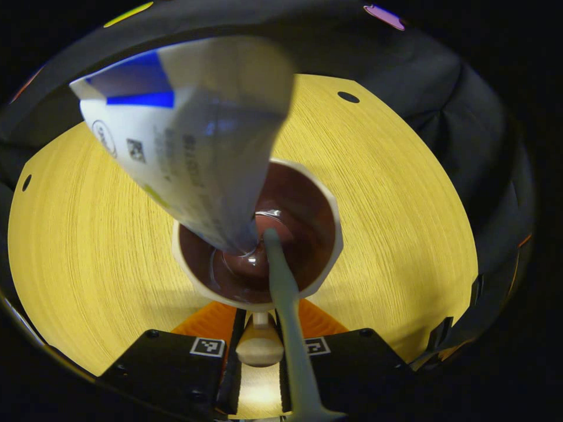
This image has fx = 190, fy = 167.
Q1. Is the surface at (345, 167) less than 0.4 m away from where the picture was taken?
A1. yes

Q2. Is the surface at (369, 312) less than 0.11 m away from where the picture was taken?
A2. no

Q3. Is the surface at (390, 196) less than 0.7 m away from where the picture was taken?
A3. yes

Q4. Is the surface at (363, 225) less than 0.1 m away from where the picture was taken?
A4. no

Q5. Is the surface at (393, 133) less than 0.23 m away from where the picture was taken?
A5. no

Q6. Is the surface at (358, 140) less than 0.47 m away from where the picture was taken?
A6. yes

